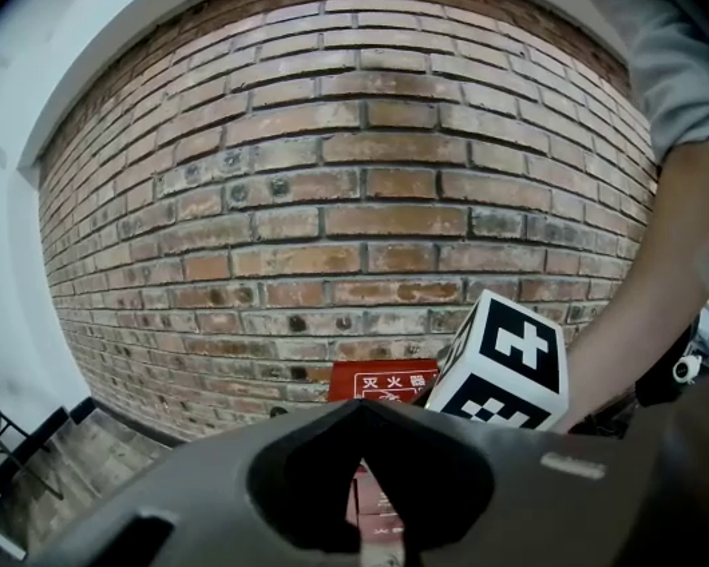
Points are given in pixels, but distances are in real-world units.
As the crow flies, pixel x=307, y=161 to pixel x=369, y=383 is 37.1 cm.
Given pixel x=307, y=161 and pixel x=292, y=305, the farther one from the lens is pixel x=292, y=305.
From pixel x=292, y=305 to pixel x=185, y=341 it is 30.8 cm.
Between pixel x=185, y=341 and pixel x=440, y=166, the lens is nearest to pixel x=440, y=166.
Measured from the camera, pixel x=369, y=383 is 29.8 cm away.
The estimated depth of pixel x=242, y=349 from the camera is 38.1 cm.
